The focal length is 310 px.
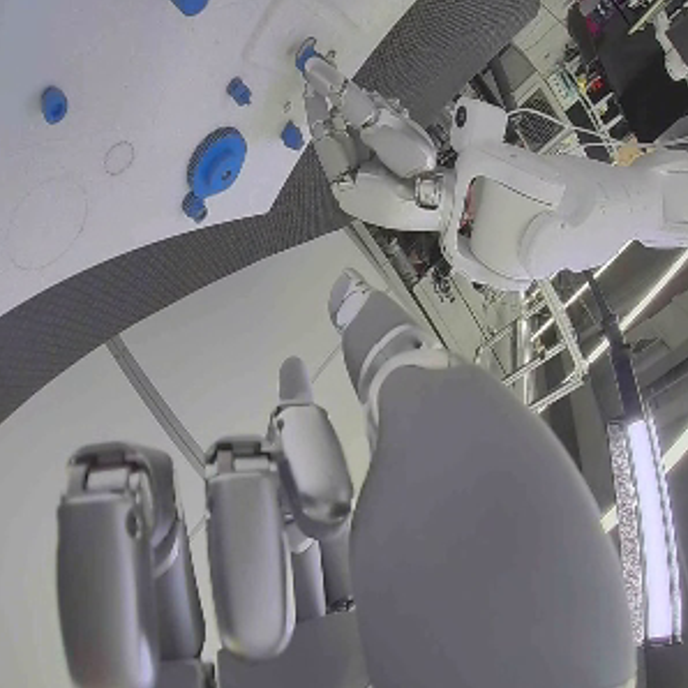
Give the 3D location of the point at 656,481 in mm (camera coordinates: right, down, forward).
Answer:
(585, 173, 371)

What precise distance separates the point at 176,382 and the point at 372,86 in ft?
3.197

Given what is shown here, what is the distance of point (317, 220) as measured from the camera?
65.4cm

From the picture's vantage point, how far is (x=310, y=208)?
579 mm

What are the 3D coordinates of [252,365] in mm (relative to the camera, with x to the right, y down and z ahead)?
(-356, 61, 1203)

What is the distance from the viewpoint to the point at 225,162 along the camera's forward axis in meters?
0.274

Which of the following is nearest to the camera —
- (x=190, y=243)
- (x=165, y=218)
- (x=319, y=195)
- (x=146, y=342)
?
(x=165, y=218)

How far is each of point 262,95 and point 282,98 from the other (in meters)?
0.029

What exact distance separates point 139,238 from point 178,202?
4.7 centimetres

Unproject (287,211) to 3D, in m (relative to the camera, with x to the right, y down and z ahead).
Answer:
(-0.095, -0.179, 0.513)

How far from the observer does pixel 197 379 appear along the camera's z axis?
3.538ft

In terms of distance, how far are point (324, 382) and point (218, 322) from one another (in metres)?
0.476

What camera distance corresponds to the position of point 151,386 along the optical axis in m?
0.969

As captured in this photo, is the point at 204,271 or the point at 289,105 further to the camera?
the point at 204,271

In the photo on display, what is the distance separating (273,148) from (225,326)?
0.917m

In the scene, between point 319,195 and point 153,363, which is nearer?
point 319,195

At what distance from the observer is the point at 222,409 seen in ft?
3.630

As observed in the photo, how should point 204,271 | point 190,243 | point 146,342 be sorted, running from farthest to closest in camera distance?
point 146,342 → point 204,271 → point 190,243

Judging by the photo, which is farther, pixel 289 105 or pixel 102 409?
pixel 102 409

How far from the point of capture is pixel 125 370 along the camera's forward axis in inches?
36.43

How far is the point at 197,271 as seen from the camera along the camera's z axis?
16.69 inches

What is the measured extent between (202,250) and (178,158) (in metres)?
0.158

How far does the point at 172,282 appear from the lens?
15.22 inches
